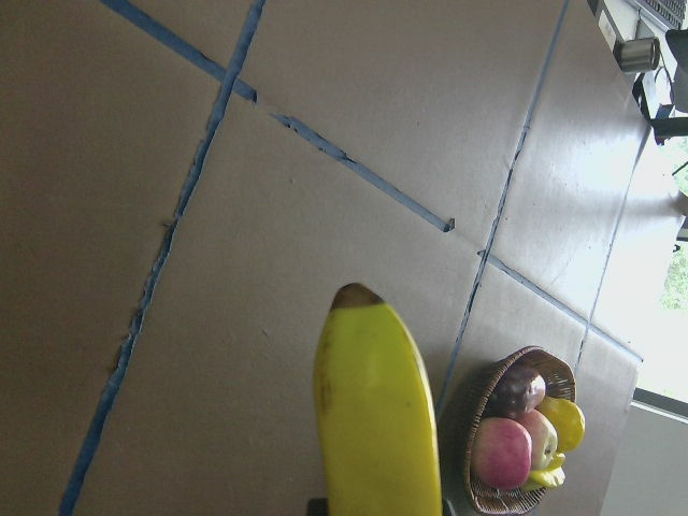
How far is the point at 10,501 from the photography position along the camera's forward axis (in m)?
0.30

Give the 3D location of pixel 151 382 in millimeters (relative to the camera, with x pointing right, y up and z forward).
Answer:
(-136, -85, 351)

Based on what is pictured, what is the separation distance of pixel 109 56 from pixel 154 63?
0.091 ft

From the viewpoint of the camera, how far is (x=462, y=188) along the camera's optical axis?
572 millimetres

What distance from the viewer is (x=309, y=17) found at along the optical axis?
15.51 inches

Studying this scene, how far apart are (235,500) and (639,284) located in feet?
3.25

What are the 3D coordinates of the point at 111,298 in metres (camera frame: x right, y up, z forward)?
(-0.151, -0.024, 0.323)

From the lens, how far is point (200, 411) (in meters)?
0.38

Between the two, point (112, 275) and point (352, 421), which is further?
point (112, 275)

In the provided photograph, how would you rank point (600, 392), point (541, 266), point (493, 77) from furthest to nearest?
point (600, 392) > point (541, 266) > point (493, 77)

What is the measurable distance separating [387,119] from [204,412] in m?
0.30

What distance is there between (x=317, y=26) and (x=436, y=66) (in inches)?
6.19

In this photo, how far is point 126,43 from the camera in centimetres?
30.6

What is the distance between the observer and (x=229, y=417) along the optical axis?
40.1cm

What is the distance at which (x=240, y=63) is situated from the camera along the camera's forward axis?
0.36 metres

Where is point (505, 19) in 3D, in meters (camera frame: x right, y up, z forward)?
(0.187, 0.279, 0.578)

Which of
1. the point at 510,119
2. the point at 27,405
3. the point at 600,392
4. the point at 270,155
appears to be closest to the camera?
the point at 27,405

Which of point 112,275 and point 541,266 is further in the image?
point 541,266

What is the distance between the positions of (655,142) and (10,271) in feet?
3.67

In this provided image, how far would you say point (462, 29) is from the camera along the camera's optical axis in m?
0.53

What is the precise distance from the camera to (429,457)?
12.4cm

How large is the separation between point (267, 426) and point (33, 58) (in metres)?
0.32
